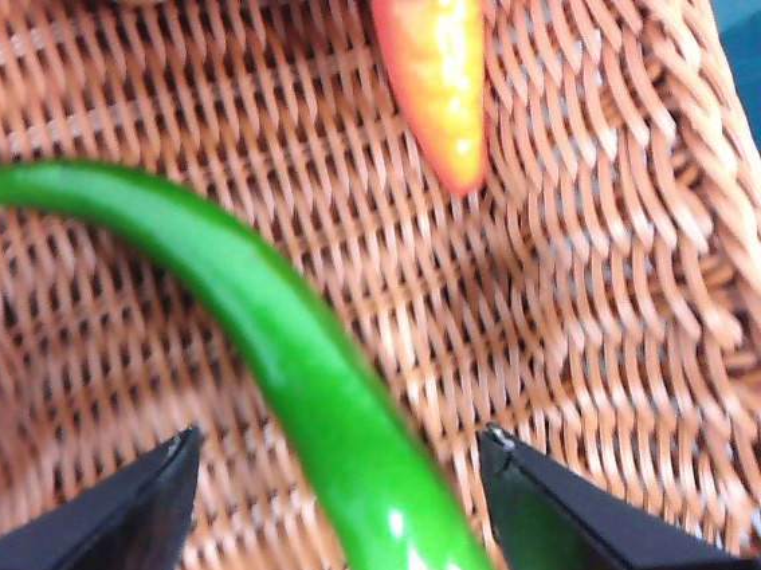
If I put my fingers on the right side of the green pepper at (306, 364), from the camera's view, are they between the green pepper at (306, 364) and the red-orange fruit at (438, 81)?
Yes.

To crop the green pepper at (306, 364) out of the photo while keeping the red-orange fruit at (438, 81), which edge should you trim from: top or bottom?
Bottom.

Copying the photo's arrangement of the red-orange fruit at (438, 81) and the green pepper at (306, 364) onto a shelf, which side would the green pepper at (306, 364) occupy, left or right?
Left.

